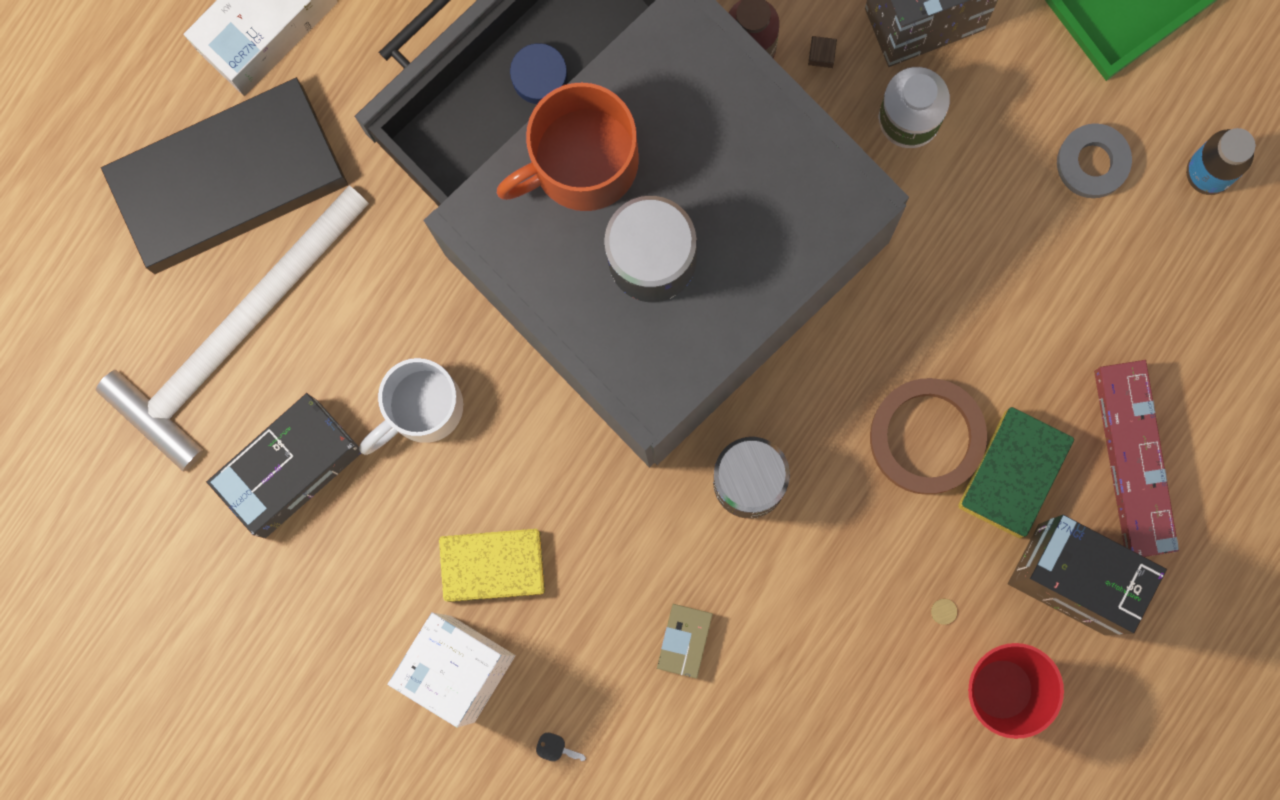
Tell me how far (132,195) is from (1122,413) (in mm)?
916

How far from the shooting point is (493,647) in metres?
2.455

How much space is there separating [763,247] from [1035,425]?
1.091 ft

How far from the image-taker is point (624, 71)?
241.2cm

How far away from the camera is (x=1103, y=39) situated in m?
2.622

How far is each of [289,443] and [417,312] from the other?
0.182m

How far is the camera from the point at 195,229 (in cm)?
258.0

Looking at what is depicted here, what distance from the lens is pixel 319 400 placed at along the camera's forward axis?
2609 mm

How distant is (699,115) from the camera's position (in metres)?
2.408

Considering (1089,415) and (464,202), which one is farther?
(1089,415)

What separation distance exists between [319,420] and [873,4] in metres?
0.623

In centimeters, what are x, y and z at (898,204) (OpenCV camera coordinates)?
(21.8, -16.5, 239.7)

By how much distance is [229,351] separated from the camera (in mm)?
2598

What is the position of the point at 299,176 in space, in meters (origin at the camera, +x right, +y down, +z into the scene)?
(-0.309, -0.203, 2.583)

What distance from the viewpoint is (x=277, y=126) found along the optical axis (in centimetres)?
258.7
